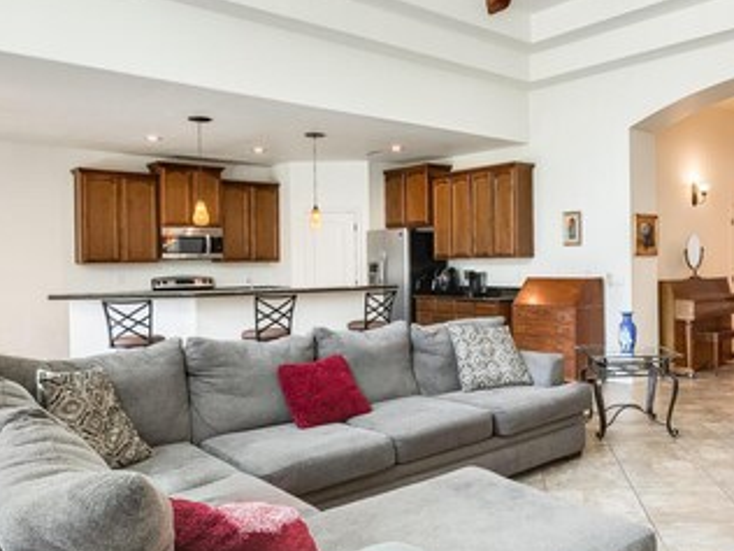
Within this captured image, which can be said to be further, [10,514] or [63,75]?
[63,75]

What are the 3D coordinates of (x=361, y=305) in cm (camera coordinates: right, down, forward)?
(0, 33, 736)

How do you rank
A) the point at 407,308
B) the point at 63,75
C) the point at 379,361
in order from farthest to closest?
the point at 407,308
the point at 63,75
the point at 379,361

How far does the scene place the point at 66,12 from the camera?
15.5ft

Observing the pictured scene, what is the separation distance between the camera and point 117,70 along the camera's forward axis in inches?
194

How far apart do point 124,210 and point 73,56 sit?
4071 mm

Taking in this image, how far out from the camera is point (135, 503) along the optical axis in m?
1.30

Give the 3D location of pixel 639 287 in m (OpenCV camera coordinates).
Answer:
(2.90, 0.13, 6.42)

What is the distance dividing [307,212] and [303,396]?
6.15m

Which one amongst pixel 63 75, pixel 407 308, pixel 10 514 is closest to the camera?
pixel 10 514

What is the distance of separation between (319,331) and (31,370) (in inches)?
55.0

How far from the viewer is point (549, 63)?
21.8 ft

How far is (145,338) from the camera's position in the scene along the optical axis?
20.7 feet

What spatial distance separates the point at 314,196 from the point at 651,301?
196 inches

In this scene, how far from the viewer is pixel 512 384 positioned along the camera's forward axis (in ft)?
13.7

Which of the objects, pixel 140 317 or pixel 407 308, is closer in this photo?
pixel 140 317

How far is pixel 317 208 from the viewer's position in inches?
350

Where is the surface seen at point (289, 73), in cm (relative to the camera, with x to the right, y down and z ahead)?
(-59, -168, 559)

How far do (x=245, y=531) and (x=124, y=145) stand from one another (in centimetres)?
729

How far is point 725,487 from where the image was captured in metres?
3.36

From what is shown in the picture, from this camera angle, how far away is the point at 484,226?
7654mm

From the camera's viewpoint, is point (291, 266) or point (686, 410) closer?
point (686, 410)

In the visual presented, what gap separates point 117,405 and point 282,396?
2.62 feet
